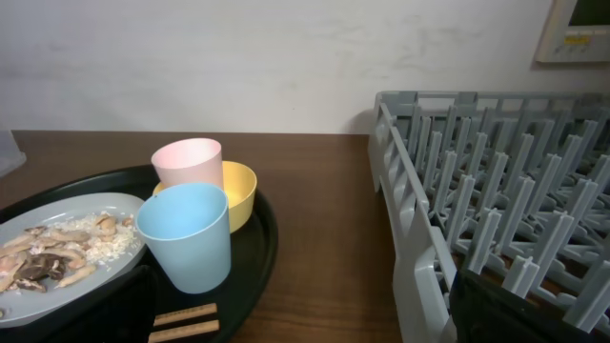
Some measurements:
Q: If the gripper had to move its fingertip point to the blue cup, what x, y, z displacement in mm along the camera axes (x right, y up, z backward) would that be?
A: (-116, -9, -208)
